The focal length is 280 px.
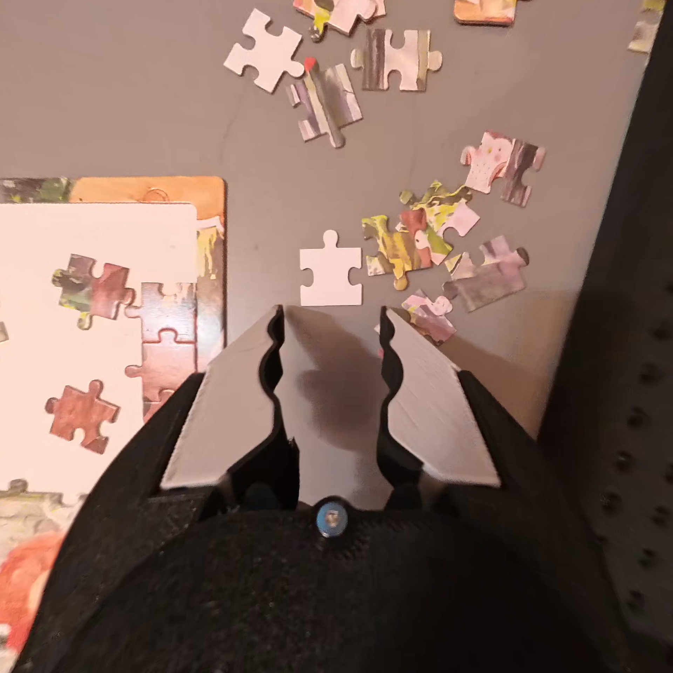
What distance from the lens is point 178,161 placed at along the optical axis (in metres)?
0.159

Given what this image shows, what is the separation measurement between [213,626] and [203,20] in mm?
252

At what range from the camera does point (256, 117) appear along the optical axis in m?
0.157

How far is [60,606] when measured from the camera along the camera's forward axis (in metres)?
0.044

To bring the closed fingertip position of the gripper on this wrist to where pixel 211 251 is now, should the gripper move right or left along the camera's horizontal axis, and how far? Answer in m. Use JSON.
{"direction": "left", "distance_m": 0.071}

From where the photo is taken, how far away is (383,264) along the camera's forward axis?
0.155 m

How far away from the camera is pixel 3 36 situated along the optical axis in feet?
0.531

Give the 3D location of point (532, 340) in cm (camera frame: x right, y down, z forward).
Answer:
(10.6, 0.2, 15.3)

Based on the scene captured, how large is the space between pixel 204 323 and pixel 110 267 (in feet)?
0.209

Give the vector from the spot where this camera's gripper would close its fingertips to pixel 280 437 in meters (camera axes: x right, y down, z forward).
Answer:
(-0.015, 0.041, -0.079)

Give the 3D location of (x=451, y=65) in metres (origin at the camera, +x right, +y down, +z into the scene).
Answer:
(0.062, -0.145, 0.151)

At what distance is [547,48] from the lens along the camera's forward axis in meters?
0.148

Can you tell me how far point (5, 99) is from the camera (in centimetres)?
16.3

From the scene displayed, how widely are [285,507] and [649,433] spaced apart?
186mm

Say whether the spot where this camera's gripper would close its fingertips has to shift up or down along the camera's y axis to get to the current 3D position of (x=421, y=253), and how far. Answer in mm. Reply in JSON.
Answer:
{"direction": "up", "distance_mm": 30}

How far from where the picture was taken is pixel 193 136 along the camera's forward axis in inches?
6.24

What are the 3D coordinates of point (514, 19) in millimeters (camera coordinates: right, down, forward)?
(93, -166, 148)

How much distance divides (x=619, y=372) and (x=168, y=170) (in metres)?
0.256

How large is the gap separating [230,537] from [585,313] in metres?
0.182

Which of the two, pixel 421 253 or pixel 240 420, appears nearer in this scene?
pixel 240 420

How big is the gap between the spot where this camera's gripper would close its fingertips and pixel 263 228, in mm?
62

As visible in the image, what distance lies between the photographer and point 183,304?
0.161m

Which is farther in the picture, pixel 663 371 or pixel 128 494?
pixel 663 371

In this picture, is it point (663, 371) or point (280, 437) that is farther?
point (663, 371)

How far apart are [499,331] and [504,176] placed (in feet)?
0.271
